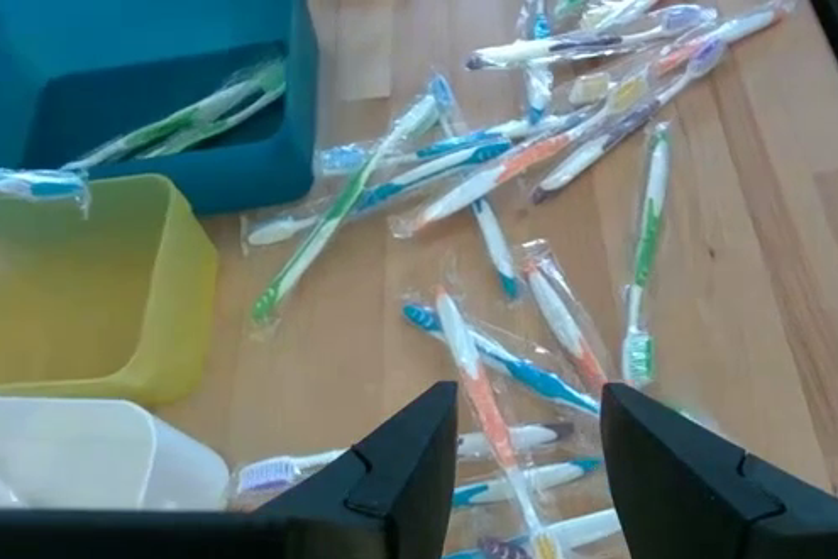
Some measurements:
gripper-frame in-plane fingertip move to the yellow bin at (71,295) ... 28 centimetres left, 6 centimetres down
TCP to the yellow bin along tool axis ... 25 centimetres
